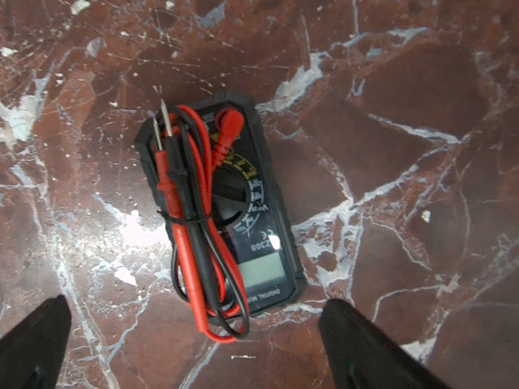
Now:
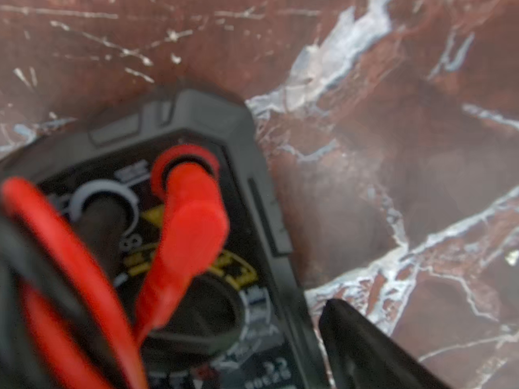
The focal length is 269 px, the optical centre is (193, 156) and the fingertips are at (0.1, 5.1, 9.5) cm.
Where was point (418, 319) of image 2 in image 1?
[371, 260]
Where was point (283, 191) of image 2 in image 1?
[274, 155]
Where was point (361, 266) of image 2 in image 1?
[325, 211]
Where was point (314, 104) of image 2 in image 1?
[288, 108]
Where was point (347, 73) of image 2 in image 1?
[303, 94]
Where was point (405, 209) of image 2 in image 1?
[346, 173]
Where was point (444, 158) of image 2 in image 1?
[364, 143]
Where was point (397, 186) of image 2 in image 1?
[339, 158]
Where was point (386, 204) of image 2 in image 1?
[334, 169]
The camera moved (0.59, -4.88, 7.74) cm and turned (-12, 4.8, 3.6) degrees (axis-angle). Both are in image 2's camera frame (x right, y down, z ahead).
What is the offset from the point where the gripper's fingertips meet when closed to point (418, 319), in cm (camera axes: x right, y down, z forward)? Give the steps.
Match in image 1: (371, 260)
Lens distortion: small
Corrected for the turn = (371, 260) rotated by (12, -4.8, -3.6) degrees = (336, 187)
Parallax in y = 187 − 319 = -132 px
Pixels from centre = 187 − 156 = 31 px
Depth = (focal length × move down − pixels from centre × move ahead) / parallax = (269 × (-4.88) − 31 × 7.74) / (-132) = (-1312.72 − 239.94) / (-132) = -1552.66 / (-132) = 11.8 cm
Right of the camera ≈ 10.0 cm
Down from the camera ≈ 6.7 cm
Offset = (right, down, depth) − fingertips = (10.0, 6.7, 11.8) − (0.1, 5.1, 9.5) = (9.9, 1.6, 2.3) cm
Would the fingertips close on that exact spot? no
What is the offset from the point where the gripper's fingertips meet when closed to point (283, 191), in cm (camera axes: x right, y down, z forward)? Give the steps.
Match in image 1: (274, 155)
Lens distortion: small
Corrected for the turn = (274, 155) rotated by (12, -4.8, -3.6) degrees = (250, 94)
Parallax in y = 94 − 191 = -97 px
Pixels from centre = 94 − 156 = -62 px
Depth = (focal length × move down − pixels from centre × move ahead) / parallax = (269 × (-4.88) − (-62) × 7.74) / (-97) = (-1312.72 − (-479.88)) / (-97) = -832.84 / (-97) = 8.6 cm
Right of the camera = (x − centre x) × depth / focal length = (283 − 193) × 8.6 / 269 = 2.9 cm
Down from the camera = (y − centre y) × depth / focal length = (191 − 156) × 8.6 / 269 = 1.1 cm
Offset = (right, down, depth) − fingertips = (2.9, 1.1, 8.6) − (0.1, 5.1, 9.5) = (2.8, -4.0, -0.9) cm
Would the fingertips close on that exact spot? no
